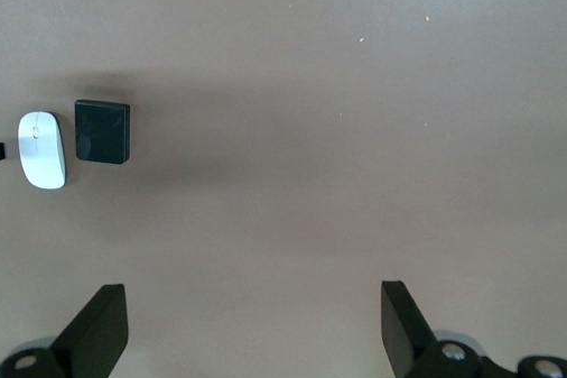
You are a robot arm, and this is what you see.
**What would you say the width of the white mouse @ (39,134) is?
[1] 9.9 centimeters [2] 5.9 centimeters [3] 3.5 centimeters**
[2]

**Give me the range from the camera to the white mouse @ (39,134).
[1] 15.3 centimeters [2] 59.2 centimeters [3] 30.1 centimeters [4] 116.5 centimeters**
[2]

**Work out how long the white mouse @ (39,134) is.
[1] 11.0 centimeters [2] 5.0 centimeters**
[1]

